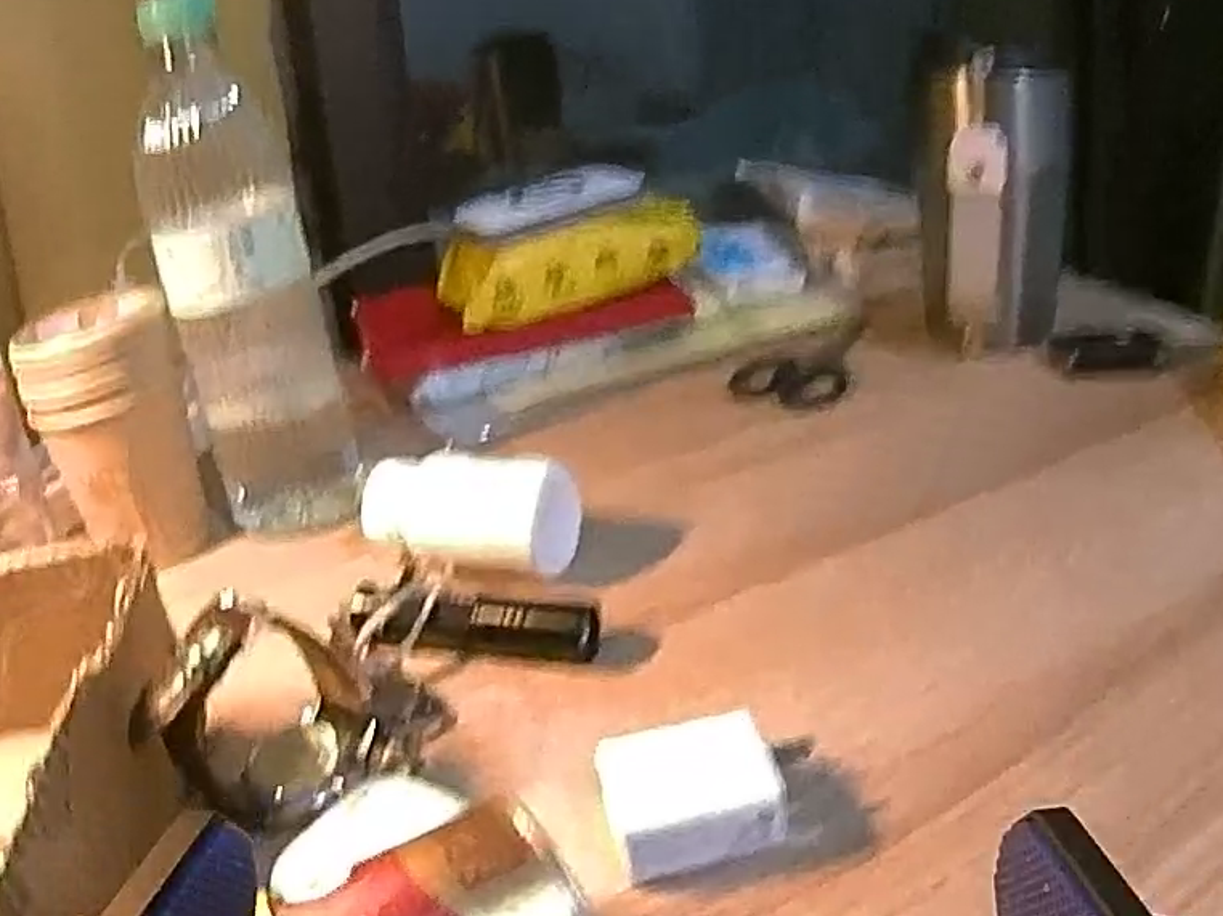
Listing them right to left as the camera sees them, which should I name first, the watch or the white charger block located at (689, 798)?
A) the watch B) the white charger block
=> B
If this photo were printed and then turned round through a full circle, which side would the watch be on, right or left?
A) right B) left
=> B
